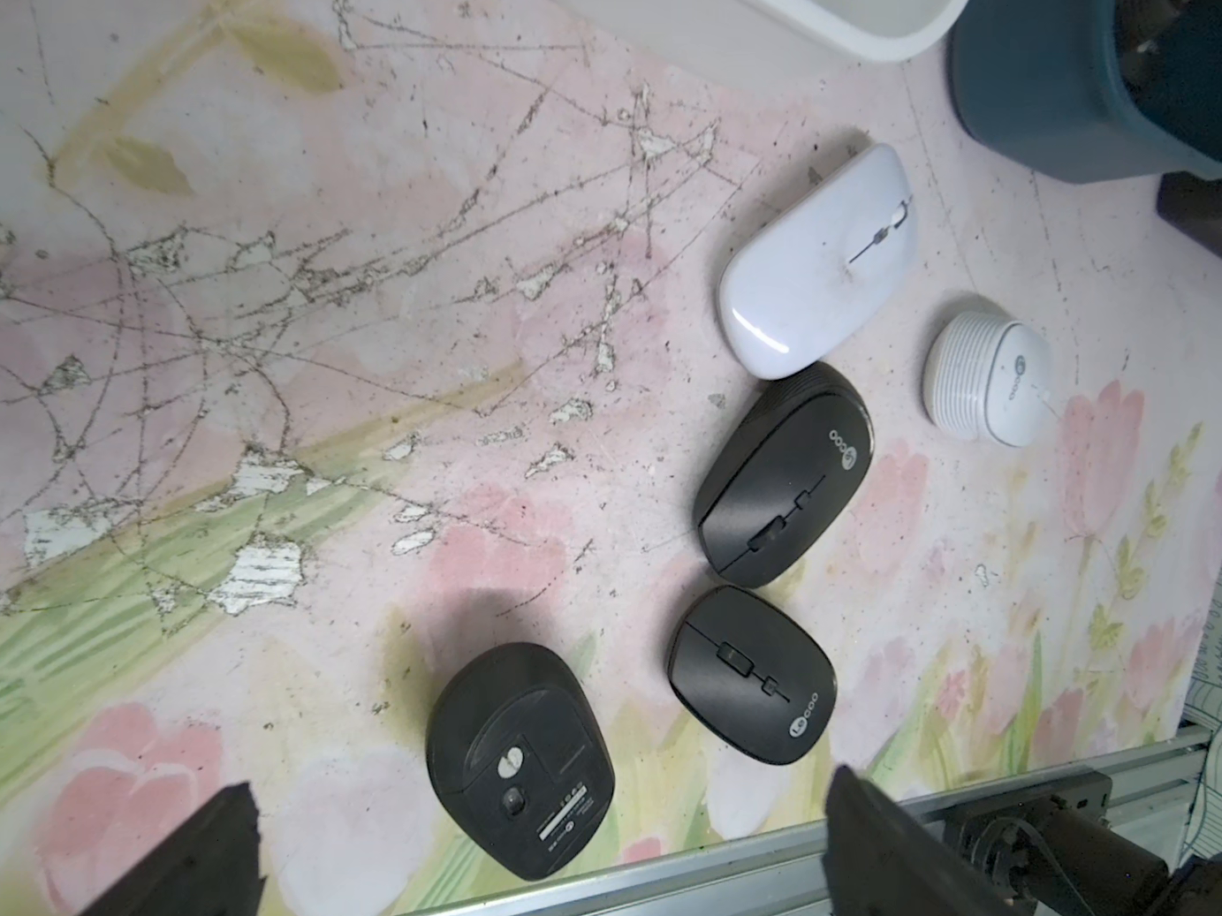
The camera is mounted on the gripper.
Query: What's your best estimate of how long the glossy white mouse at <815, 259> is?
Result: 10.2 centimeters.
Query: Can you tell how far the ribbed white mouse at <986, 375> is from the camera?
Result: 28.4 centimeters.
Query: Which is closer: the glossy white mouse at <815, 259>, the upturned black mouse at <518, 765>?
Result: The upturned black mouse.
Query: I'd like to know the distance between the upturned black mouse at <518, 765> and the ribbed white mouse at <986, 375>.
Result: 27.3 centimeters.
